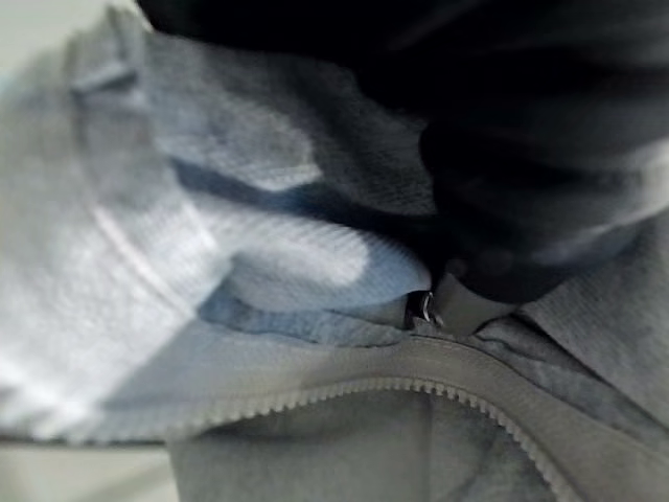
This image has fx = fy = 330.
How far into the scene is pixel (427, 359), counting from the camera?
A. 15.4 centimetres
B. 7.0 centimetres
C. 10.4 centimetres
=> C.
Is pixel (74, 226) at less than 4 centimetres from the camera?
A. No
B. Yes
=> A.
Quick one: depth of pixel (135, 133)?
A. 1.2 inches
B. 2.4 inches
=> B.
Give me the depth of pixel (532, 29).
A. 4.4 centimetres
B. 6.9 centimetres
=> A.
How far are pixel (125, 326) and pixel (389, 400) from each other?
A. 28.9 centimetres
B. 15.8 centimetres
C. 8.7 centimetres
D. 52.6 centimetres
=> C.
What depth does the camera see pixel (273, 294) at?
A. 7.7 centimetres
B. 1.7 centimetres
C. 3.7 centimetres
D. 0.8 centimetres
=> A.
